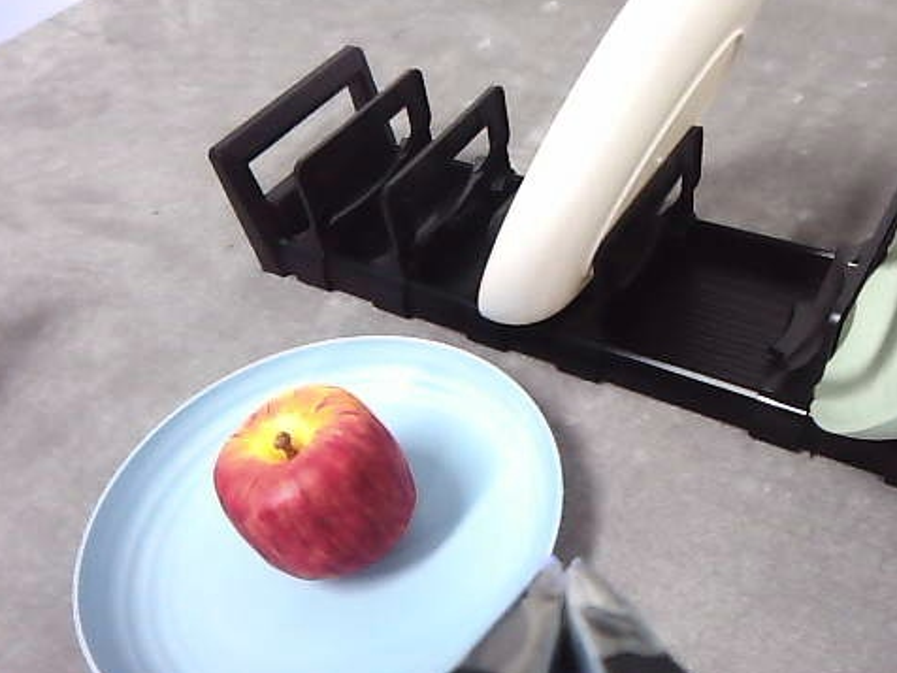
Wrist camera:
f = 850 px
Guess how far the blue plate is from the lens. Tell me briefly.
About 0.351 m from the camera.

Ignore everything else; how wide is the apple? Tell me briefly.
0.064 m wide.

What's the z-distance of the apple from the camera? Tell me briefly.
It's about 0.306 m away.

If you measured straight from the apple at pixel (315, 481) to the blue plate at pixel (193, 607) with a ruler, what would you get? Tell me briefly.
Close to 0.095 m.

